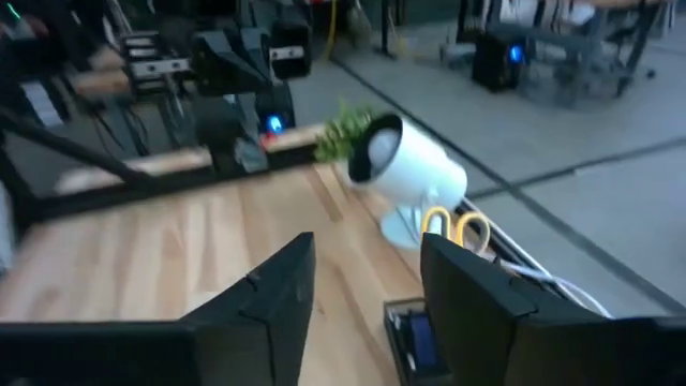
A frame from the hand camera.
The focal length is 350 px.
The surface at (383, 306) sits 0.46 meters from the camera.
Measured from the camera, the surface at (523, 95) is 3.28 meters away.
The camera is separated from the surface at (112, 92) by 1.46 meters.
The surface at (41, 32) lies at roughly 1.56 meters from the camera.
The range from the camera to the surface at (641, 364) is 0.04 meters.
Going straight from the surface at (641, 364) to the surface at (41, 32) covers 2.19 meters.
